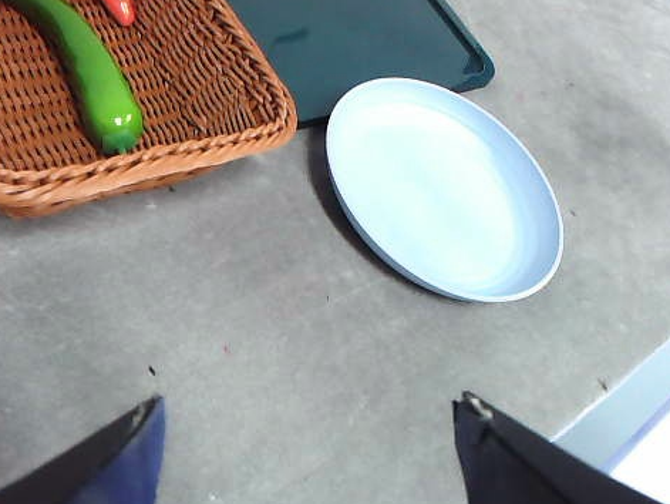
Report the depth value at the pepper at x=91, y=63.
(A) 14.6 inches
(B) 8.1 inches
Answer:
A
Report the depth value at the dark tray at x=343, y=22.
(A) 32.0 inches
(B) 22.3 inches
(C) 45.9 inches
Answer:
B
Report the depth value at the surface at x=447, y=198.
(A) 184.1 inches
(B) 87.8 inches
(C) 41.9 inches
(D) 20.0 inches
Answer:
D
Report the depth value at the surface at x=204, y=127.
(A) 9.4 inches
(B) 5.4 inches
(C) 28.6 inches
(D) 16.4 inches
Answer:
D
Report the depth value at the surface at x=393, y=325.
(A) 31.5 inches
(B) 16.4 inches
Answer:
B
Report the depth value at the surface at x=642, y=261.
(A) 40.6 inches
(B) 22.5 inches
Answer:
B
